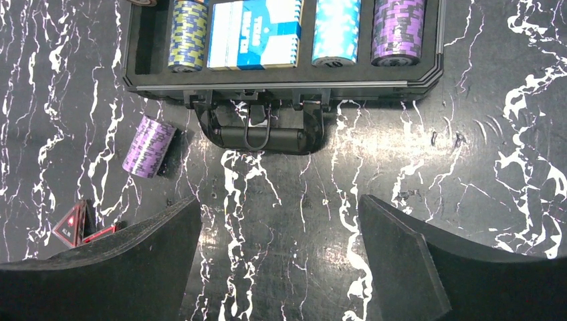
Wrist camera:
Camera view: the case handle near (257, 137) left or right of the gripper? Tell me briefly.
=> Left, as far as I can tell.
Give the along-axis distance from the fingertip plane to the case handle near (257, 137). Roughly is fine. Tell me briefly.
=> Something like 14 centimeters.
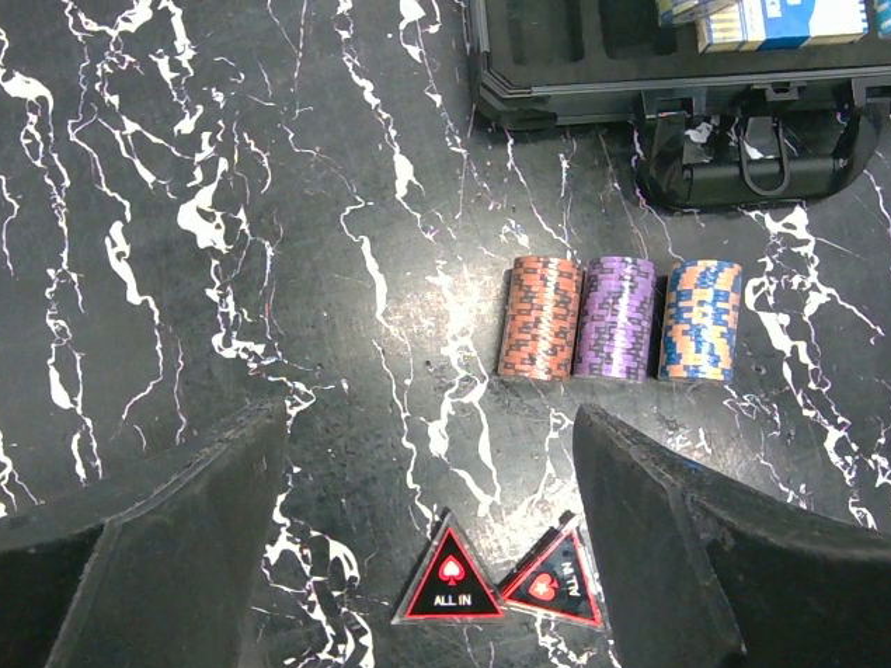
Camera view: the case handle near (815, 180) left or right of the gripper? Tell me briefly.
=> Right, as far as I can tell.
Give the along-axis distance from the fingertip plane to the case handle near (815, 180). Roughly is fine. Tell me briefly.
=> Something like 23 centimeters.
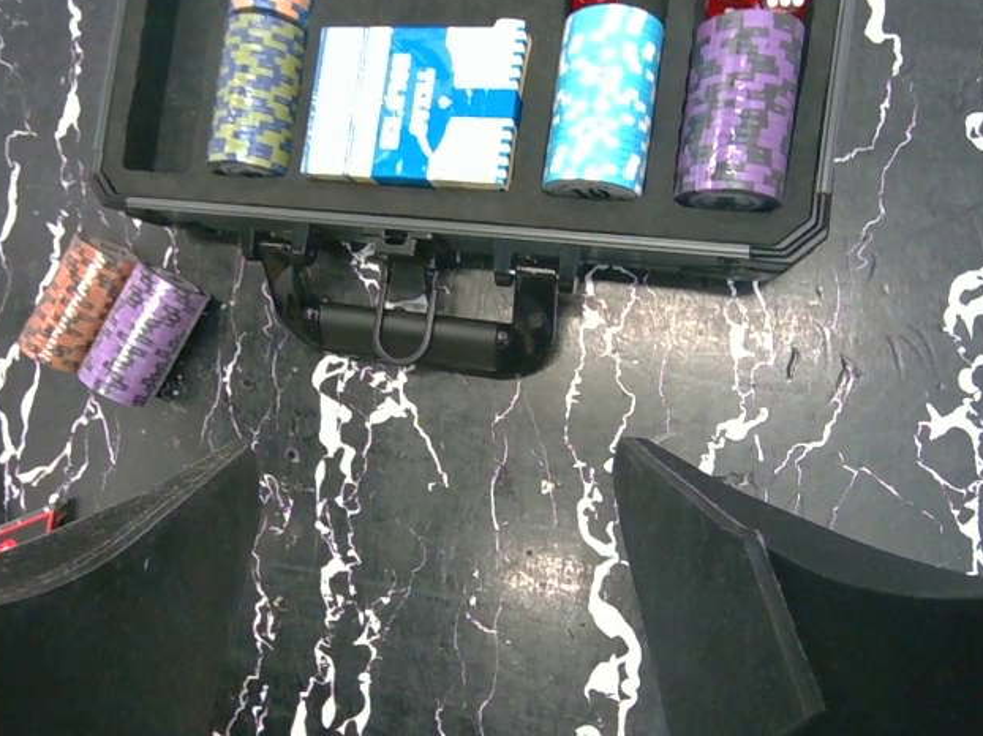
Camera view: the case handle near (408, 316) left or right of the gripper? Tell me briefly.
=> Left, as far as I can tell.
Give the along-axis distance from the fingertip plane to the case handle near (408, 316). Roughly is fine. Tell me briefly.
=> Something like 14 centimeters.
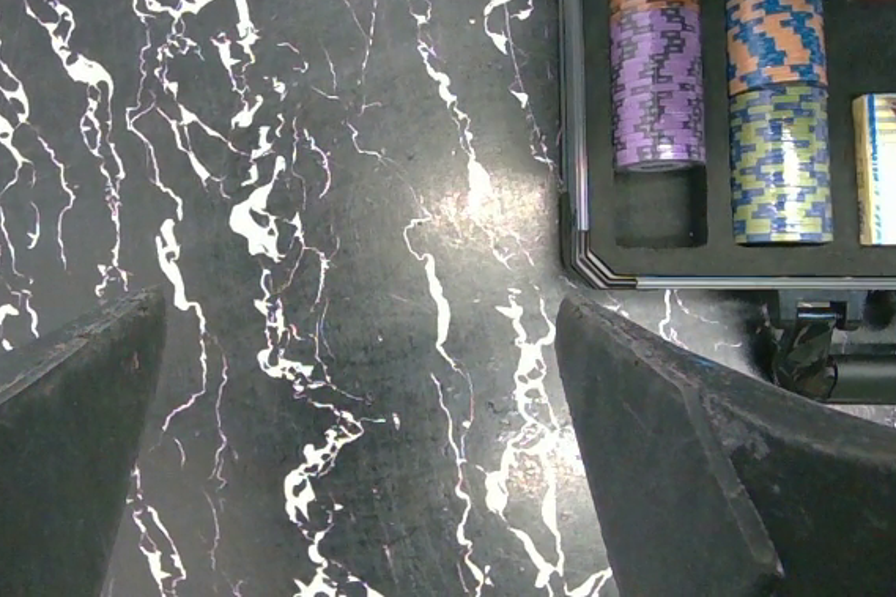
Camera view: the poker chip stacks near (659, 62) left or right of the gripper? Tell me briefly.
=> Right, as far as I can tell.
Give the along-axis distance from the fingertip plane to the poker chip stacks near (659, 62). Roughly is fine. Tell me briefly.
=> Something like 16 centimeters.
